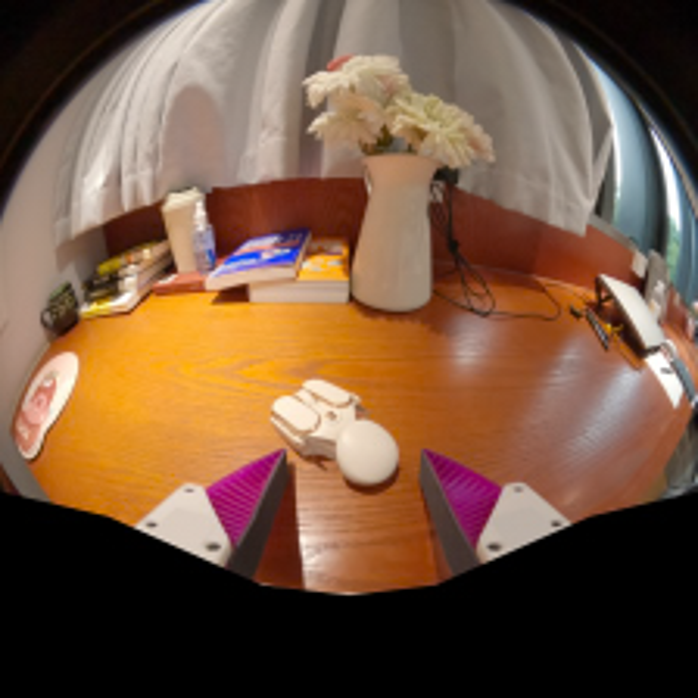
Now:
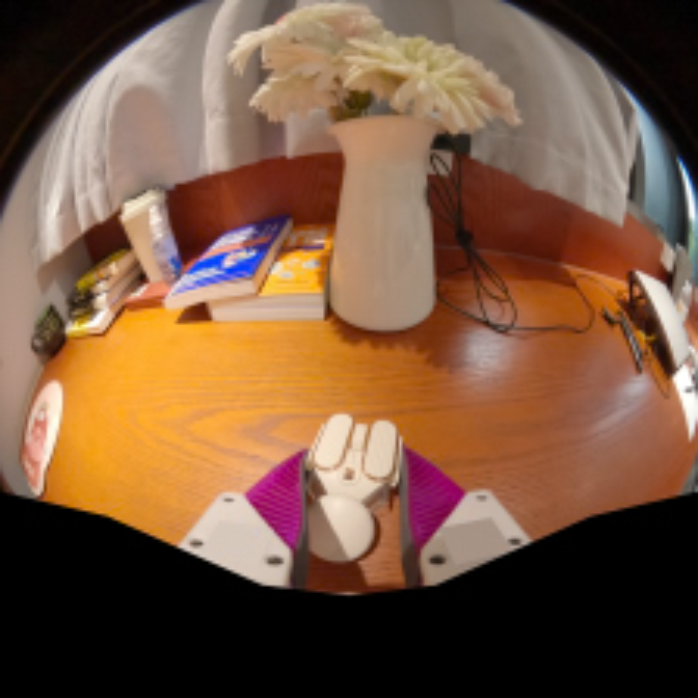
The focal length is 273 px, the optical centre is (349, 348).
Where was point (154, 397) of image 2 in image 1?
[198, 354]
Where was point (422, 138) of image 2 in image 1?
[427, 171]
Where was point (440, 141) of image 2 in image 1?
[439, 174]
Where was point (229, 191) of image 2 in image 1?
[258, 202]
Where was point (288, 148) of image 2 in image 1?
[322, 170]
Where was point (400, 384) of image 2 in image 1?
[410, 343]
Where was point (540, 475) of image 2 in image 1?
[526, 404]
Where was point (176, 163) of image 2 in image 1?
[219, 169]
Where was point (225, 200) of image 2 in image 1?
[254, 210]
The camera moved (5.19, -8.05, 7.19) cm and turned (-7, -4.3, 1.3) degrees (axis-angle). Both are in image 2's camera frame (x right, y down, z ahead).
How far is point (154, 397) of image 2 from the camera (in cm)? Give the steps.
Same point in image 1: (198, 354)
Lens distortion: too large to triangulate
Estimated depth ≈ 24.0 cm
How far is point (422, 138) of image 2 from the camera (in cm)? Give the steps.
Same point in image 1: (427, 171)
Lens distortion: too large to triangulate
Estimated depth ≈ 17.0 cm
